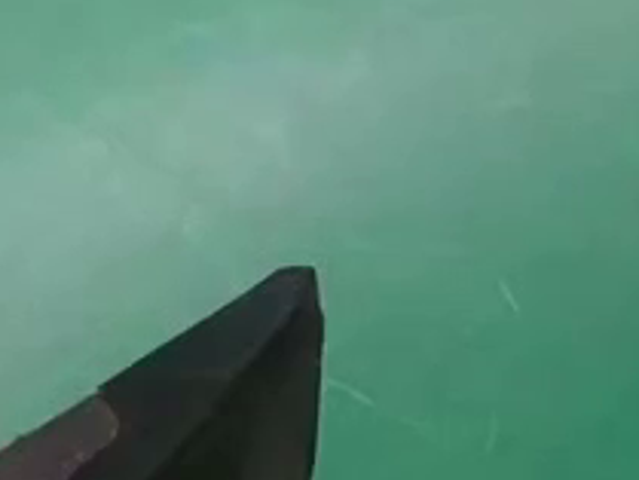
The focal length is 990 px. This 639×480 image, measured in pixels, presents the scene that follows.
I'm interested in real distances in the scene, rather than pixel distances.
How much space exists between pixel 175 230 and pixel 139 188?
0.53 inches

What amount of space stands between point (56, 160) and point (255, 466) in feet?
0.564

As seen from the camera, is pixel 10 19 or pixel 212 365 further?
pixel 10 19

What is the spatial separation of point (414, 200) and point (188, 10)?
74mm

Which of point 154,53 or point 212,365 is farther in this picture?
point 154,53

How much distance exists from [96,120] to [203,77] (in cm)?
2.7

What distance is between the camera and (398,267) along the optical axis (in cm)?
24.8

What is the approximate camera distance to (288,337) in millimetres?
90

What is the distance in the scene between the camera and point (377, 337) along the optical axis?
24.6cm

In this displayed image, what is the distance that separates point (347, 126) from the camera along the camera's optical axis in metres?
0.250

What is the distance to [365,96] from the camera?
25.1 centimetres

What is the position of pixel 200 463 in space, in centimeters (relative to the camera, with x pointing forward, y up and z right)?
(7.0, -1.5, -0.8)

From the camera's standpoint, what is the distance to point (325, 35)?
0.824ft

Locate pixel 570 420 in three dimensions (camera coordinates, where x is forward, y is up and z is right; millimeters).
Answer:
(250, -45, 64)

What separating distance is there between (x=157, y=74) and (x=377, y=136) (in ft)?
0.184

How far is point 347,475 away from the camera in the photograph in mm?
242

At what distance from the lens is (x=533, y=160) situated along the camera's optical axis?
10.06 inches

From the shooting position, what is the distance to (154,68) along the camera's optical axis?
245mm

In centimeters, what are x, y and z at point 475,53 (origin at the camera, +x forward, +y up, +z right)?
(25.6, 4.9, 4.1)

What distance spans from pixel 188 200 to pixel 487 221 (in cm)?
7.5
